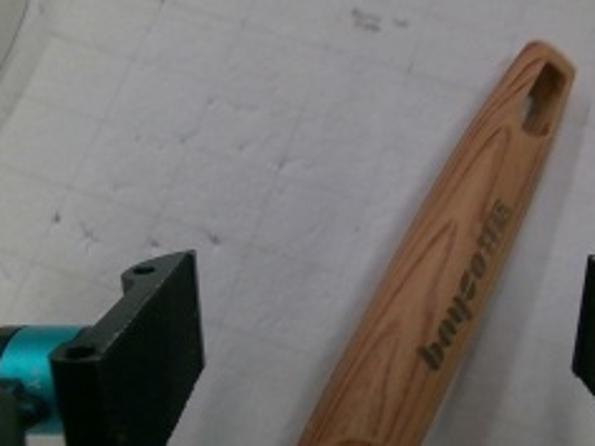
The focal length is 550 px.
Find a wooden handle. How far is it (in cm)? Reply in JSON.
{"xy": [381, 399], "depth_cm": 10.1}
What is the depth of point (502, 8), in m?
0.153
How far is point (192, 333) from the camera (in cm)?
9.7
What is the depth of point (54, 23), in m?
0.147
